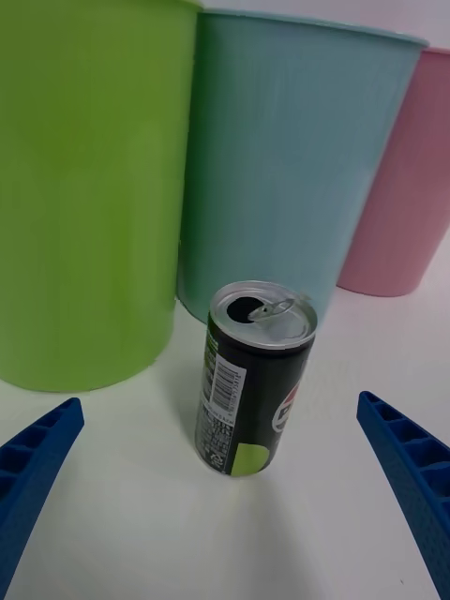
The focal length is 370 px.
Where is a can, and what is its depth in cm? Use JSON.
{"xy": [257, 377], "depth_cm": 16.6}
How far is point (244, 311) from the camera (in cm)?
17.8
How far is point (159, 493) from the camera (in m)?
0.199
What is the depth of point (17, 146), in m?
0.157
